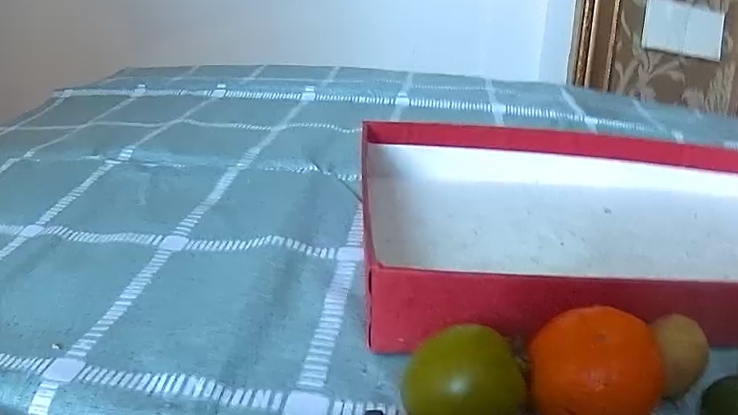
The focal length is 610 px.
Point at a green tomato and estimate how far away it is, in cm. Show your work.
Pixel: (462, 384)
Edges: (407, 411), (515, 360)
Apparent size = sqrt((515 - 407)**2 + (411 - 360)**2) = 119 px
Real size ~ 3.3 cm
Distance from the camera = focal length * real size / apparent size = 610 * 3.3 / 119 = 16.9 cm
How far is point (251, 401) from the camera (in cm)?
18.0
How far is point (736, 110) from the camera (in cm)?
102.7
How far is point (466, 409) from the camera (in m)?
0.16
